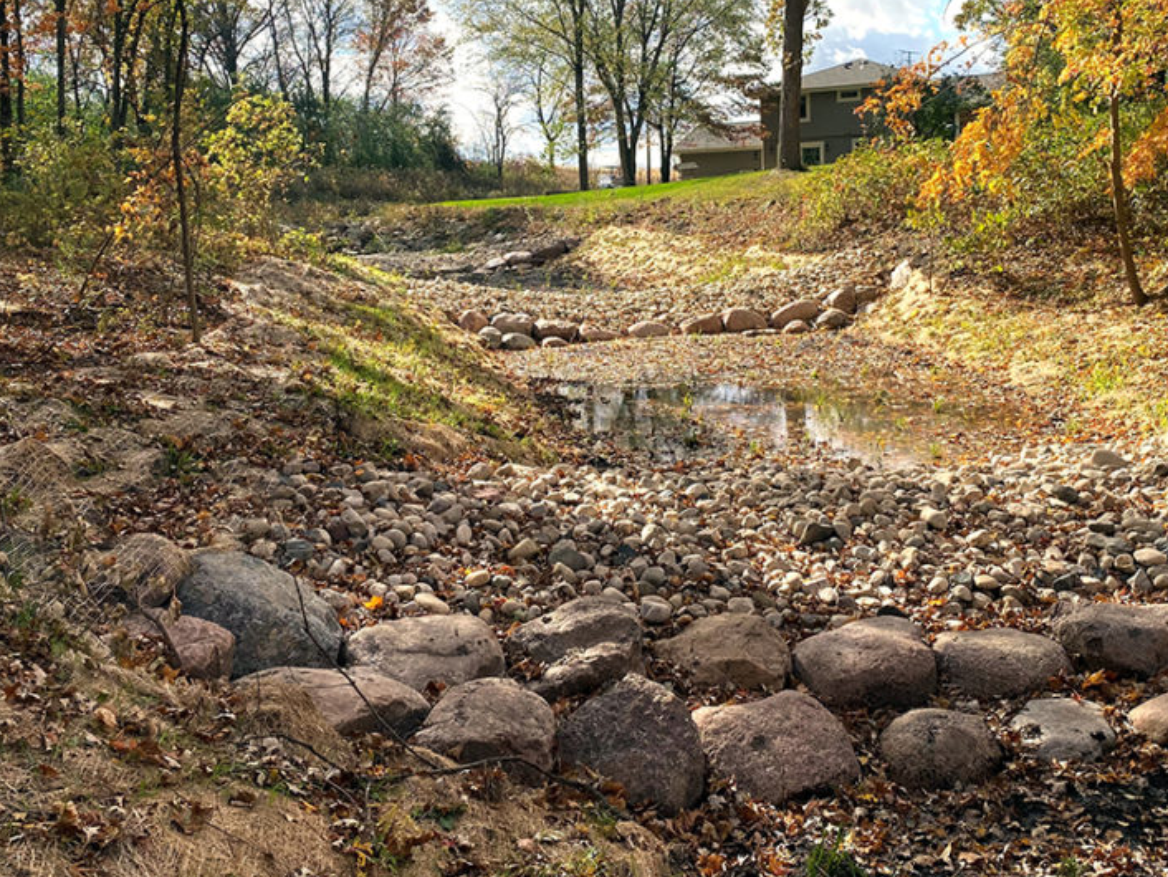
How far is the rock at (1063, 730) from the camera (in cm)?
343.2
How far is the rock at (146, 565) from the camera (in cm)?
378.9
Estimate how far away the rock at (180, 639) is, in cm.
340.6
